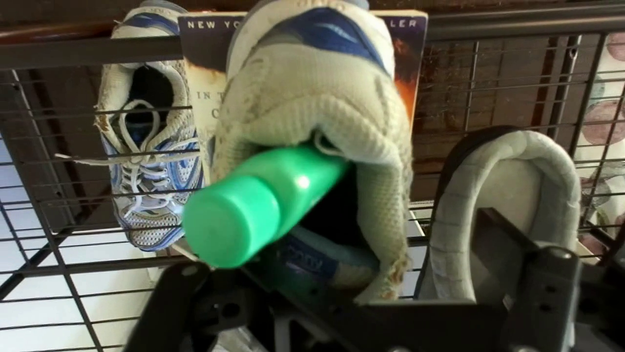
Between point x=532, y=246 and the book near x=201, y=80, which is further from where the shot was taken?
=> The book near x=201, y=80
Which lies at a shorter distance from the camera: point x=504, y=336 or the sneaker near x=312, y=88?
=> Point x=504, y=336
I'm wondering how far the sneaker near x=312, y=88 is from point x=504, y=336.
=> Around 7.7 cm
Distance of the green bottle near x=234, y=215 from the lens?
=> Around 9.0 cm
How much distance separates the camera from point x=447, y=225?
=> Around 25.1 cm
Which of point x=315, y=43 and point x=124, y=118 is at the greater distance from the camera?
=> Point x=124, y=118
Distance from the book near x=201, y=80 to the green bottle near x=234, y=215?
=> Around 13.4 cm
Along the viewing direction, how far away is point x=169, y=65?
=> Around 30.6 cm
